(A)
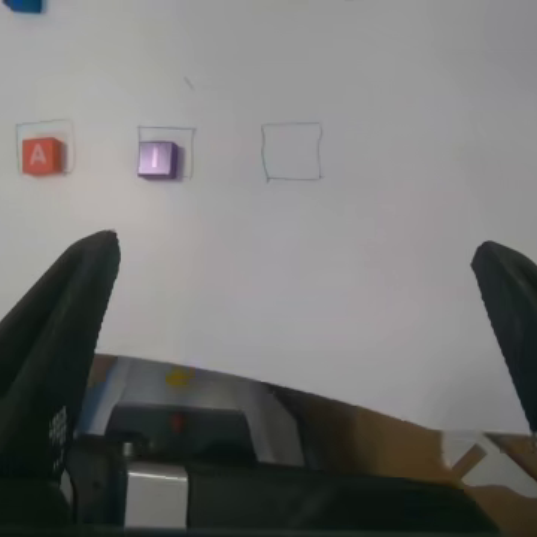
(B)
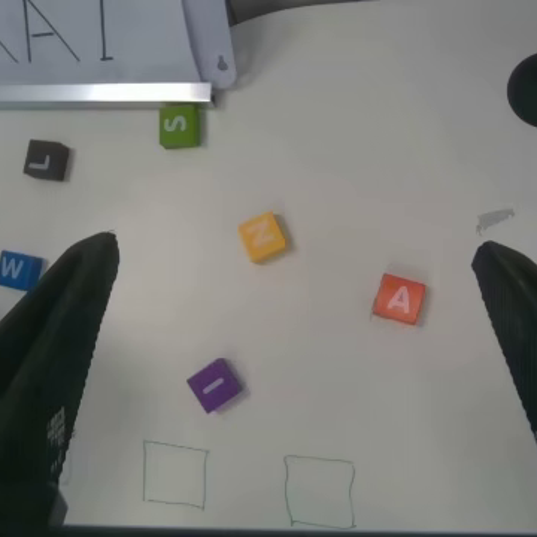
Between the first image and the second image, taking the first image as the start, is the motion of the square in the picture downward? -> yes
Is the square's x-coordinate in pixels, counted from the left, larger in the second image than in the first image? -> no
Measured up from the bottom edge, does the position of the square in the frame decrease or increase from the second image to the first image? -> increase
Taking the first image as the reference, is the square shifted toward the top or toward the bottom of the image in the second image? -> toward the bottom
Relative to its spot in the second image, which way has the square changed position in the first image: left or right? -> right
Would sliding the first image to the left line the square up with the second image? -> yes
